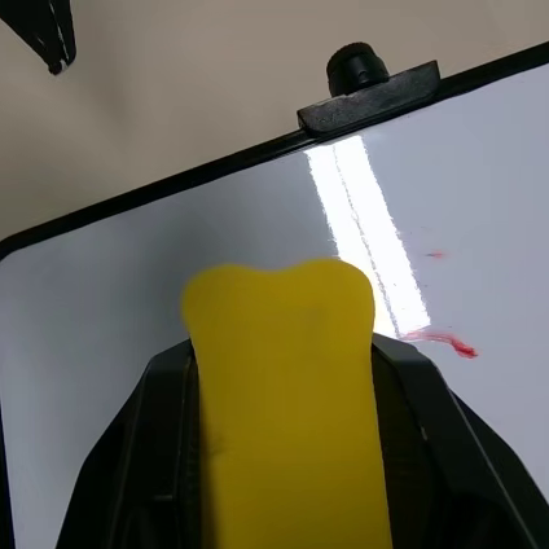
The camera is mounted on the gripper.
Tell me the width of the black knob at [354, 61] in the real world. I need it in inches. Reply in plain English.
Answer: The physical width of the black knob at [354, 61] comes out to 0.5 in.
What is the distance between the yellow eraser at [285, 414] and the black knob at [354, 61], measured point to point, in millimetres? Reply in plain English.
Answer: The yellow eraser at [285, 414] and the black knob at [354, 61] are 86 mm apart.
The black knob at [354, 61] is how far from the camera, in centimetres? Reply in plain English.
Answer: The black knob at [354, 61] has a depth from the camera of 11.9 cm.
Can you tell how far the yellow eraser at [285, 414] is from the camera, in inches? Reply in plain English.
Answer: The yellow eraser at [285, 414] is at a depth of 3.3 in.
